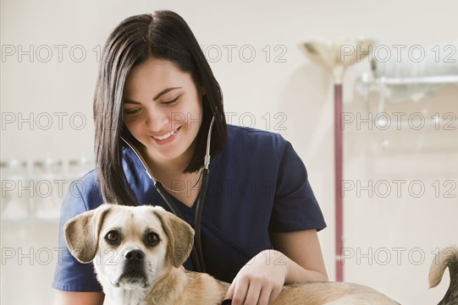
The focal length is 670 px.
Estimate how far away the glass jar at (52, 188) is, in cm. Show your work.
Endpoints: (49, 158), (49, 219)
True size ≈ 26.6 cm
Apparent size = 219 - 158 = 61 px
Distance = focal length · true size / apparent size = 670 · 26.6 / 61 = 292.2 cm
